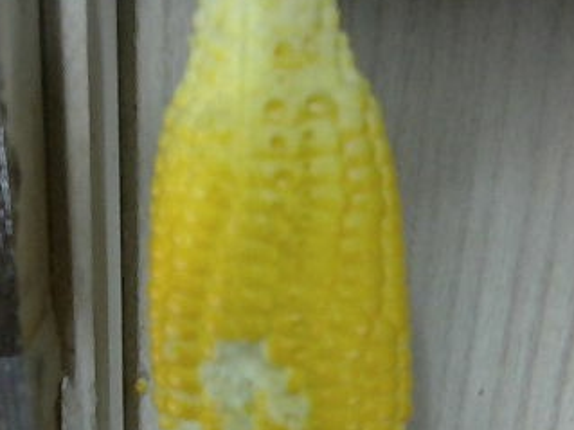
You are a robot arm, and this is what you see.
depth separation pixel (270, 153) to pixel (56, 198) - 0.04m.
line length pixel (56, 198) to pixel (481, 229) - 0.11m.
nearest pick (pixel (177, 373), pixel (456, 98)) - Pixel (177, 373).
